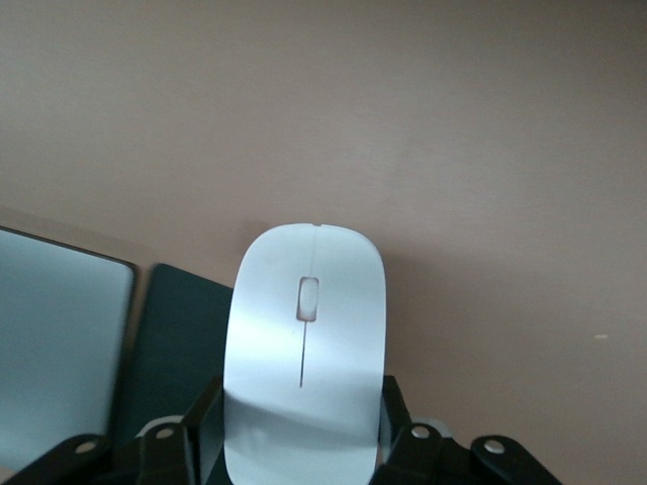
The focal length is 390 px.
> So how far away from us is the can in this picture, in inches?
The camera can't see the can from here.
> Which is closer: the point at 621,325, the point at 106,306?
The point at 621,325.
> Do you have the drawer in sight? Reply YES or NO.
NO.
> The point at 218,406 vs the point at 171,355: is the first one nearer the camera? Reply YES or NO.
YES.
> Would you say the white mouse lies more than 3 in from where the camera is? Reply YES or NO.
YES.
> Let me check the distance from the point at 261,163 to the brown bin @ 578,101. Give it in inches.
I can't tell, because I don't see any brown bin.
